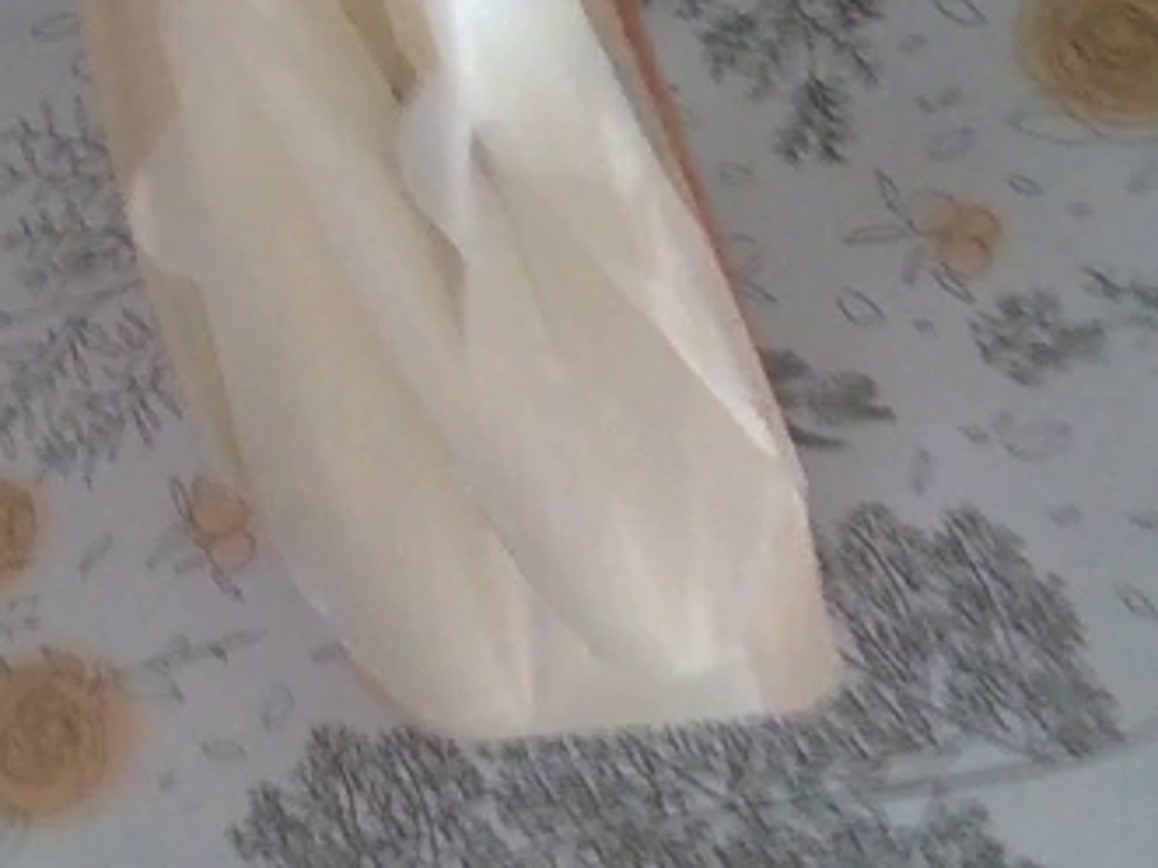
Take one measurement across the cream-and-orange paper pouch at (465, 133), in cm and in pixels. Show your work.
True size ≈ 5.9 cm
Edges: (140, 249), (651, 68)
Apparent size = √((651 - 140)² + (249 - 68)²) = 542 px
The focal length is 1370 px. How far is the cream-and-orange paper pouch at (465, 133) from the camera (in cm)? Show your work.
Distance = focal length × true size / apparent size = 1370 × 5.9 / 542 = 14.9 cm
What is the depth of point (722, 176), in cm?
25.8
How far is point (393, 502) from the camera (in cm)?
16.9
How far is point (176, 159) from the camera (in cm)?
15.0
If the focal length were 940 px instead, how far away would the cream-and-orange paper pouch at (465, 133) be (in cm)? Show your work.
Distance = focal length × true size / apparent size = 940 × 5.9 / 542 = 10.2 cm
